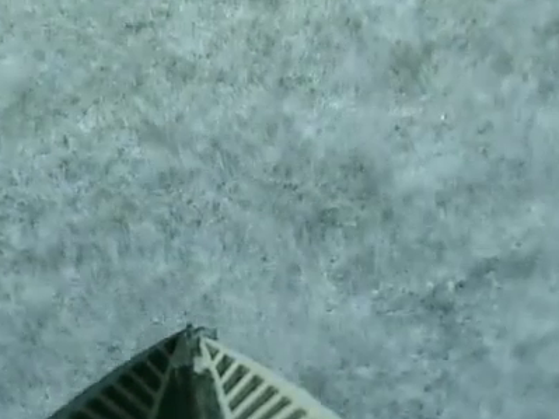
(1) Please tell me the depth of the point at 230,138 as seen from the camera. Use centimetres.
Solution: about 14.5 centimetres
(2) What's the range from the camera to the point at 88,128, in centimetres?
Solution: about 14.4 centimetres
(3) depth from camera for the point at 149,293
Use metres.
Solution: about 0.137 metres
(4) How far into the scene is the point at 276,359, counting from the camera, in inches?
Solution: about 5.3 inches
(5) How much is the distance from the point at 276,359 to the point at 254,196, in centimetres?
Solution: about 3.6 centimetres
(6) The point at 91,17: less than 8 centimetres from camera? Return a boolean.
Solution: false
